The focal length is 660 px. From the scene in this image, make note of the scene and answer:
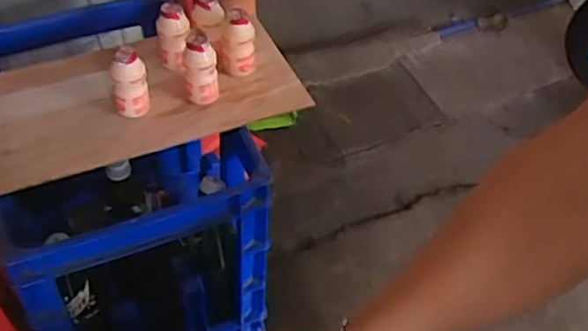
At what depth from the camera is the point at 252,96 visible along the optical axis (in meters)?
0.800

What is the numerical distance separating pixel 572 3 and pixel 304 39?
88.9cm

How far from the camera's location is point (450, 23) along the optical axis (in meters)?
2.153

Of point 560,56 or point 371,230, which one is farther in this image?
point 560,56

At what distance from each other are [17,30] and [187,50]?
288 mm

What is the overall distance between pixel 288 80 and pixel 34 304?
1.294 feet

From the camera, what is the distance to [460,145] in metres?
1.730

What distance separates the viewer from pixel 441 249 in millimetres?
450

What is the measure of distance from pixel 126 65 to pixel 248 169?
18.5cm

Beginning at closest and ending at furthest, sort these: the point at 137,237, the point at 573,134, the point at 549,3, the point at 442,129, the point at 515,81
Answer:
the point at 573,134 < the point at 137,237 < the point at 442,129 < the point at 515,81 < the point at 549,3

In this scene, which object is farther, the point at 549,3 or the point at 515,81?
the point at 549,3

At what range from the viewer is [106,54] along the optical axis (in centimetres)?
84.8

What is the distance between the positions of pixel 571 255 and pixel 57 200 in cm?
68.8

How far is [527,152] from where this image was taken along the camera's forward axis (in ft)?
1.316

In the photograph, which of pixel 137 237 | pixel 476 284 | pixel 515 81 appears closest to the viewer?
pixel 476 284

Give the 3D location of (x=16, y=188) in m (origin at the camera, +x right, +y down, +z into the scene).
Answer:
(-0.298, 0.024, 0.699)

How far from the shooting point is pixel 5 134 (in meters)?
0.744

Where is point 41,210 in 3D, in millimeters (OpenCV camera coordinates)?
(-343, 61, 886)

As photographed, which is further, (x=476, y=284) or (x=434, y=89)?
(x=434, y=89)

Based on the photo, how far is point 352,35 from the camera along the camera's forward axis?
79.52 inches

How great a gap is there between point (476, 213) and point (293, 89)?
414mm

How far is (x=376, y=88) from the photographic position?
6.142ft

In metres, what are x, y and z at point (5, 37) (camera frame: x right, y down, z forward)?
(-0.391, -0.173, 0.882)
